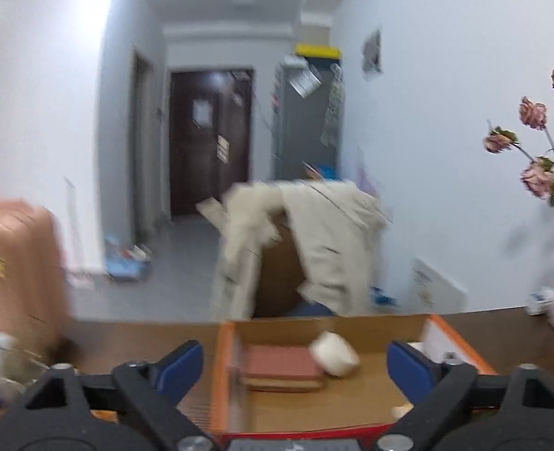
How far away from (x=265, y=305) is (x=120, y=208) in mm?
2391

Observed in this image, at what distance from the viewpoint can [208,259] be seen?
308.8 centimetres

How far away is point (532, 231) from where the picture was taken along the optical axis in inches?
30.20

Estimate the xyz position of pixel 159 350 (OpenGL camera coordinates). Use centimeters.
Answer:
(-19.2, -19.4, -50.1)

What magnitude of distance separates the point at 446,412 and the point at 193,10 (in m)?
4.29

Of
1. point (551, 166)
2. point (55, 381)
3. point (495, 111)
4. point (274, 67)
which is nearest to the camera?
point (55, 381)

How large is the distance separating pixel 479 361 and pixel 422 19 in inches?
61.95

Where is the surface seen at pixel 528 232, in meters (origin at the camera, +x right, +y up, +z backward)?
(0.709, -0.002, -0.785)

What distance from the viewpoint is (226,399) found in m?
0.32

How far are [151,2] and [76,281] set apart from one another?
9.600ft

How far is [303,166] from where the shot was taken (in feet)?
9.75

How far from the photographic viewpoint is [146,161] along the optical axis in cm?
377.9

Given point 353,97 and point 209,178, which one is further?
point 209,178

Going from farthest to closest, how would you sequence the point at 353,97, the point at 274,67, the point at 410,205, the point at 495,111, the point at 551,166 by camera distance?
the point at 274,67
the point at 353,97
the point at 410,205
the point at 495,111
the point at 551,166

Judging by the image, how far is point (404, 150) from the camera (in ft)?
5.42

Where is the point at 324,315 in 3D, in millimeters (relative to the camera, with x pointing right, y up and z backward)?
(140, -262, -978)

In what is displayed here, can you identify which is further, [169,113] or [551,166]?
[169,113]

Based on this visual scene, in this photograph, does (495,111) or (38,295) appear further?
(495,111)

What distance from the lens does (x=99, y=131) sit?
238.3 cm

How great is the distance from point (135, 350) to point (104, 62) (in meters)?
2.58

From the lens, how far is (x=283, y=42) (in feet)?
13.60

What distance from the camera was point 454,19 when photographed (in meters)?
1.06

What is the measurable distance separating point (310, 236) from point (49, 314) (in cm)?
80.3
